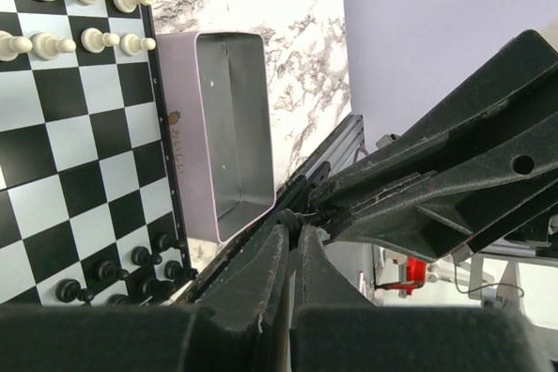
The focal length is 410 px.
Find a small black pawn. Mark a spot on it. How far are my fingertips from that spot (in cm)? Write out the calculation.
Where the fingertips would meet: pixel (295, 234), depth ≈ 14.9 cm
Small black pawn: pixel (69, 292), depth ≈ 26.9 cm
Ahead = object depth - fingertip depth = 26.9 - 14.9 = 12.0 cm
Right of the fingertips ≈ -15.6 cm
Down from the fingertips ≈ 5.5 cm
Straight-line distance = √(ahead² + right² + down²) = √(12.0² + (-15.6)² + 5.5²) = 20.4 cm
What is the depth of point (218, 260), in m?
0.467
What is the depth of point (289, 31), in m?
0.579
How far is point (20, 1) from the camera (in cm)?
22.9
